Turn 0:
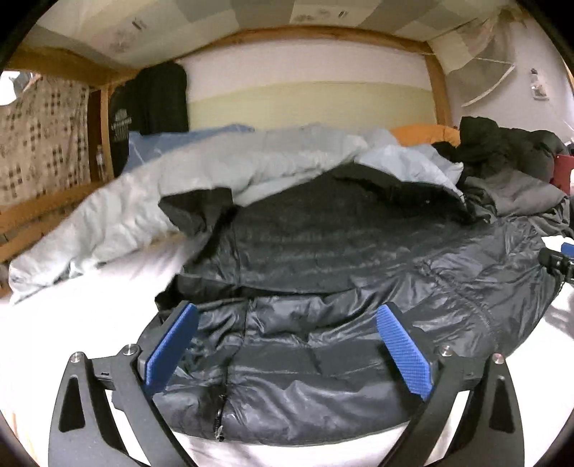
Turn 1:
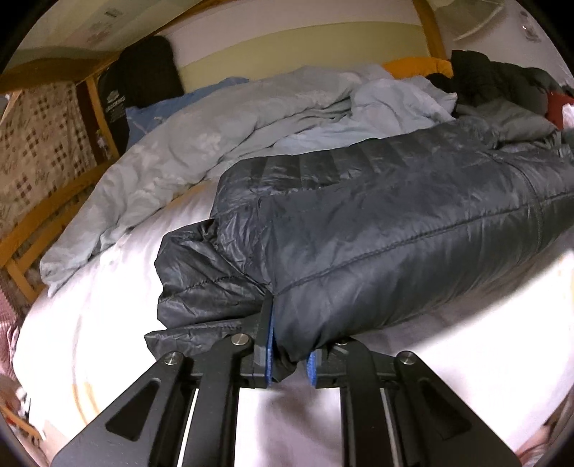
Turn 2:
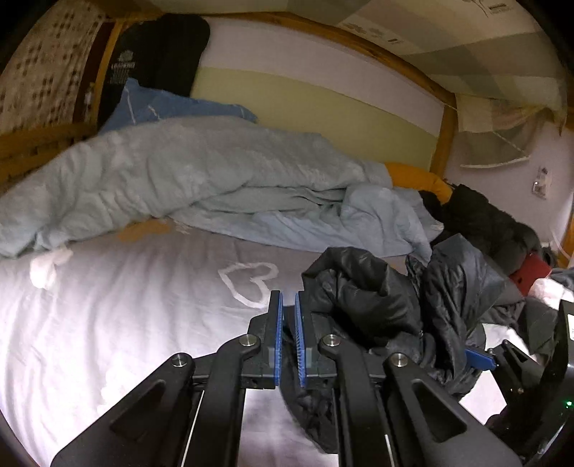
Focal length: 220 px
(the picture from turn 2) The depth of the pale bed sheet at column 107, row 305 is 22.6 centimeters.
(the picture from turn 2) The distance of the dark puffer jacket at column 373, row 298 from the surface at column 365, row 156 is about 108.5 centimeters.
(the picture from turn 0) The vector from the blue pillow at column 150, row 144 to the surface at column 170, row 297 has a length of 100.6 centimeters.
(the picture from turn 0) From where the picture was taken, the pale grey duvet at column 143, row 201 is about 54.3 centimeters away.
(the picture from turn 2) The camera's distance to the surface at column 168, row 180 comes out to 48.6 centimeters.
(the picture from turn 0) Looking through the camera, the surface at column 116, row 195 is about 52.4 centimeters away.
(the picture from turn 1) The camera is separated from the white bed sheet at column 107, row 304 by 23.6 centimeters.
